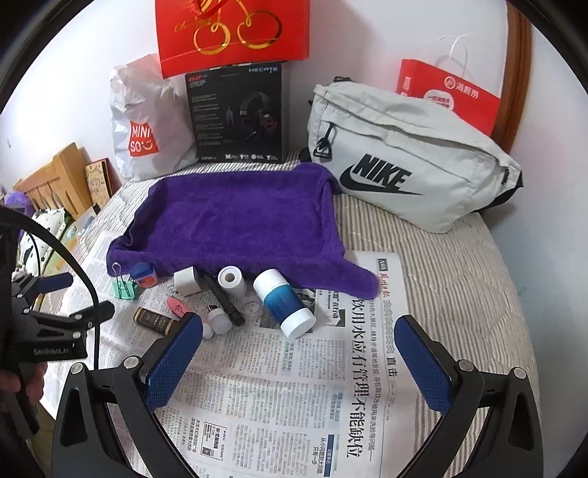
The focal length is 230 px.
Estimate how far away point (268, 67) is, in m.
0.319
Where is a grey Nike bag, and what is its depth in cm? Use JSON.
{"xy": [404, 162], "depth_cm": 30.5}
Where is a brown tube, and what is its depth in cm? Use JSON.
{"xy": [153, 320], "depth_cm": 22.5}
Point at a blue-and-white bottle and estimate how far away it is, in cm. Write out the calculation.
Pixel: (284, 303)
Edge pixels: (261, 273), (305, 332)
Size in pixels = sqrt((305 - 261)^2 + (332 - 273)^2) = 74 px
Physical size ≈ 8.0 cm
Distance from the camera = focal length * physical size / size in pixels = 230 * 8.0 / 74 = 24.9 cm
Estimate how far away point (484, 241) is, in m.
0.346
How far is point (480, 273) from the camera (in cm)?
29.2
